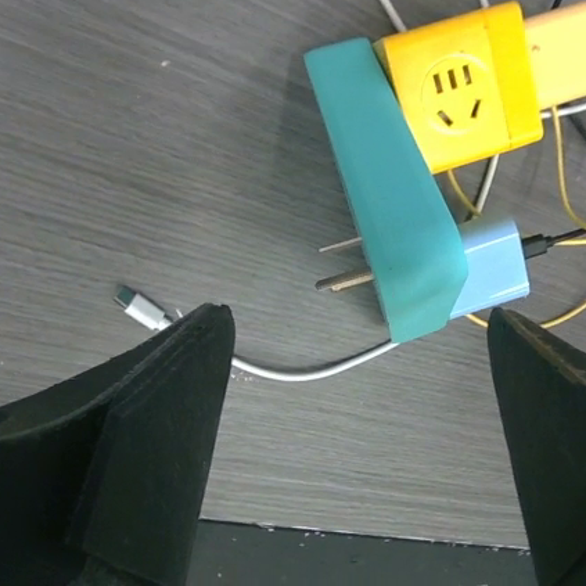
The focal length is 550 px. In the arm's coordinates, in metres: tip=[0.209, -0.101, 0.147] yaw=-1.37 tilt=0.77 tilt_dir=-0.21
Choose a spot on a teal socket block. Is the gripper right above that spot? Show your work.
Teal socket block: at (414, 254)
Where the gripper would land: (262, 247)
Gap right in the picture ≈ 0.025 m
Gap up in the picture ≈ 0.014 m
Picture right, in the arm's axes = (cos(yaw), sin(yaw)) = (cos(-1.37), sin(-1.37)) = (0.199, -0.980)
Picture up, in the arm's axes = (-sin(yaw), cos(yaw)) = (0.980, 0.199)
Move = gap right * picture right + gap up * picture up = 0.025 * (0.199, -0.980) + 0.014 * (0.980, 0.199) = (0.019, -0.022) m
Target = tip + move = (0.209, -0.101) + (0.019, -0.022) = (0.228, -0.123) m
Distance to move = sqrt(0.019^2 + (-0.022)^2) = 0.029 m
Lined up (within 0.02 m)? 0.029 >= 0.02, so no
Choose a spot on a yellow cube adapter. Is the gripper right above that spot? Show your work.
Yellow cube adapter: at (460, 76)
Where the gripper would land: (262, 247)
Gap right in the picture ≈ 0.070 m
Gap up in the picture ≈ 0.077 m
Picture right, in the arm's axes = (cos(yaw), sin(yaw)) = (cos(-1.37), sin(-1.37)) = (0.199, -0.980)
Picture up, in the arm's axes = (-sin(yaw), cos(yaw)) = (0.980, 0.199)
Move = gap right * picture right + gap up * picture up = 0.070 * (0.199, -0.980) + 0.077 * (0.980, 0.199) = (0.089, -0.053) m
Target = tip + move = (0.209, -0.101) + (0.089, -0.053) = (0.298, -0.154) m
Distance to move = sqrt(0.089^2 + (-0.053)^2) = 0.104 m
Lined up (within 0.02 m)? 0.104 >= 0.02, so no
